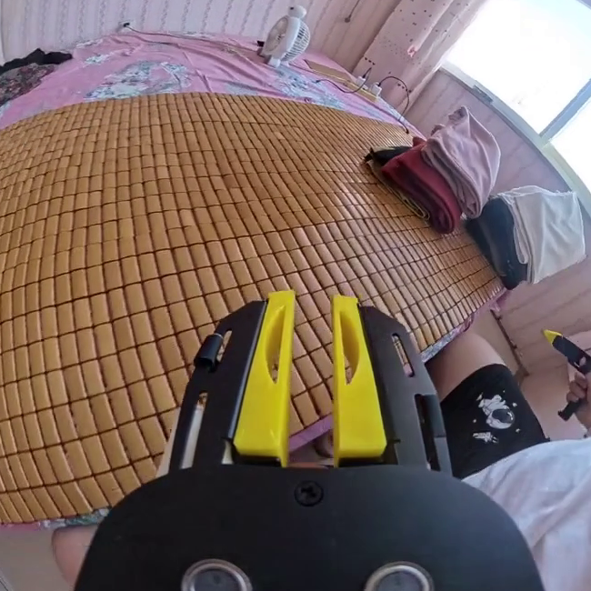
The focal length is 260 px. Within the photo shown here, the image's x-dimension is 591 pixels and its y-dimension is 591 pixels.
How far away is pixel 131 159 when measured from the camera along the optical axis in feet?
1.098

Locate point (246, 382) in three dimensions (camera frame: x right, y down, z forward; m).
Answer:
(-0.016, 0.028, 0.079)

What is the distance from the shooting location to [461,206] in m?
0.501

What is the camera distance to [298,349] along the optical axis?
282 mm

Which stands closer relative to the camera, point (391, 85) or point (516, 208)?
point (516, 208)

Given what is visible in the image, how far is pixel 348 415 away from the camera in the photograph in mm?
68

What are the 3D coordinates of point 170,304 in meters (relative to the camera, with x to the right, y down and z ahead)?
(-0.135, 0.009, 0.259)

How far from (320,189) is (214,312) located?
11.83 inches

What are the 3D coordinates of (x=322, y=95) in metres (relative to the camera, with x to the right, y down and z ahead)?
(0.080, -0.713, 0.740)

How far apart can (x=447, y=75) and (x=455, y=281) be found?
1.520 metres

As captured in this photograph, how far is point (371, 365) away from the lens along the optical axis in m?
0.082

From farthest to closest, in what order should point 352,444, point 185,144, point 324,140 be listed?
point 324,140, point 185,144, point 352,444

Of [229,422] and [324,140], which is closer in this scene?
[229,422]

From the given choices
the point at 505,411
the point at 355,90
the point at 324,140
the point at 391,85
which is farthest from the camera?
the point at 391,85

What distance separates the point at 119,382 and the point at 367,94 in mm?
1302

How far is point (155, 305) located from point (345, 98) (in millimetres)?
1004

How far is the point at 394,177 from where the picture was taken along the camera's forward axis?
0.499 metres

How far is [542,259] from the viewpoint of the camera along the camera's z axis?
0.415 m

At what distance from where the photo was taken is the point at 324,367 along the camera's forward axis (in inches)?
11.04

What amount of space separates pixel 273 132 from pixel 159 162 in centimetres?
26.5

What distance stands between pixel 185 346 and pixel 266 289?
0.116 meters

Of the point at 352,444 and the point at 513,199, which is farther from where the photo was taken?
the point at 513,199

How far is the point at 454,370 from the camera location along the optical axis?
34.0cm
